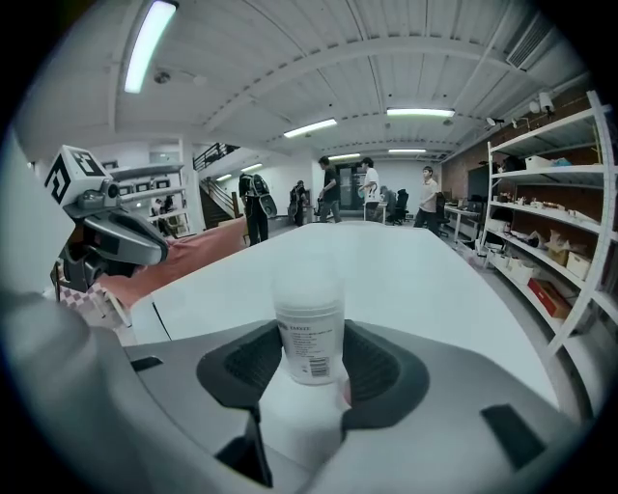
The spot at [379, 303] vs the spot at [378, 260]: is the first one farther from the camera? No.
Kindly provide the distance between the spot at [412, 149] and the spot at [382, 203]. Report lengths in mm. 2493mm.
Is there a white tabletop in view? Yes.
